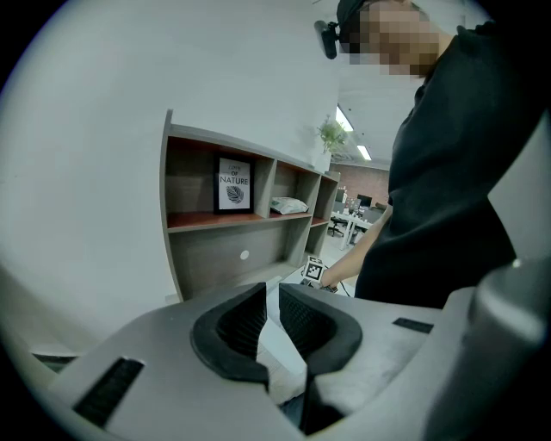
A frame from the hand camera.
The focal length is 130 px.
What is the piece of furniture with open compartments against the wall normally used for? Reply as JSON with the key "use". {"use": "storing and displaying items"}
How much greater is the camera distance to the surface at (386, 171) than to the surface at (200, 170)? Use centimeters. Around 319.1 centimeters
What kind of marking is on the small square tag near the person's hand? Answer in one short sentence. It has a black-and-white square marker pattern.
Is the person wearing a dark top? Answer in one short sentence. Yes, the person is wearing a dark top.
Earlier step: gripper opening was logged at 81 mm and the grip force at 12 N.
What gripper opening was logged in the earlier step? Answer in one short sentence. The gripper opening was logged at 81 mm.
